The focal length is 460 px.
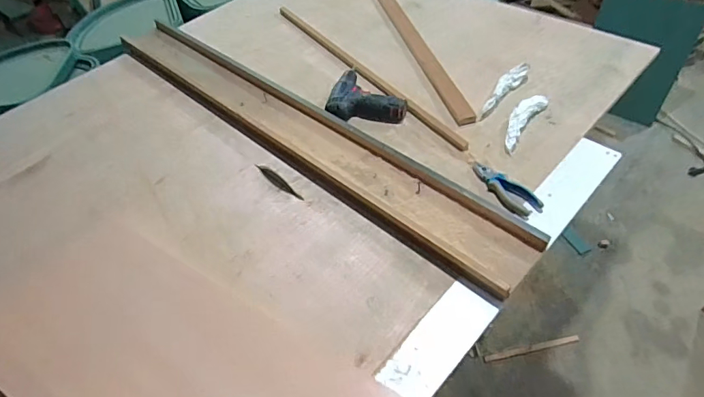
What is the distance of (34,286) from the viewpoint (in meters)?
0.817

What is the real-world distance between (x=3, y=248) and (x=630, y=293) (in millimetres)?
1816

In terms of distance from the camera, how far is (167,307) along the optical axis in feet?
2.550

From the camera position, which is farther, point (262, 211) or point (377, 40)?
point (377, 40)

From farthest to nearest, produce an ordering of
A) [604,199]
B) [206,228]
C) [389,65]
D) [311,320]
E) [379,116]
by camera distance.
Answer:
[604,199] > [389,65] > [379,116] > [206,228] > [311,320]

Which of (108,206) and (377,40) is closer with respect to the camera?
(108,206)

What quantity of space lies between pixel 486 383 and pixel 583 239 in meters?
0.689

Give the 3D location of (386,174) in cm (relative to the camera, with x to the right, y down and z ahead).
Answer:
(6.9, -5.0, 93.6)

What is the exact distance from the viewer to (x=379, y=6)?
137.5cm

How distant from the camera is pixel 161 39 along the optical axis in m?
1.324

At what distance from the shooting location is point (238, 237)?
87.6 cm

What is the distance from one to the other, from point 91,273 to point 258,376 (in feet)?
1.277

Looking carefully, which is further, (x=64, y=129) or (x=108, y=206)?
(x=64, y=129)

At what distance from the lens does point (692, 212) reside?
1.759m

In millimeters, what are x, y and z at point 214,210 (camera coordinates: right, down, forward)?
(-281, 24, 925)

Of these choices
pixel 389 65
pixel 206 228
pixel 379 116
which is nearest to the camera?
pixel 206 228

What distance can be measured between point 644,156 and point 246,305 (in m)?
1.898

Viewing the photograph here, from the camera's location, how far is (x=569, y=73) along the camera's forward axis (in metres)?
1.115

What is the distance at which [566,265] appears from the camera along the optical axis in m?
1.668

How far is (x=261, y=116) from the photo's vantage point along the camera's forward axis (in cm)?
108.7

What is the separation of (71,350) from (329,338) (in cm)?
42.5

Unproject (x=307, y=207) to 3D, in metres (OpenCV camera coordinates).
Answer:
(-0.089, 0.018, 0.916)

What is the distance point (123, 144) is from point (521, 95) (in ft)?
3.165
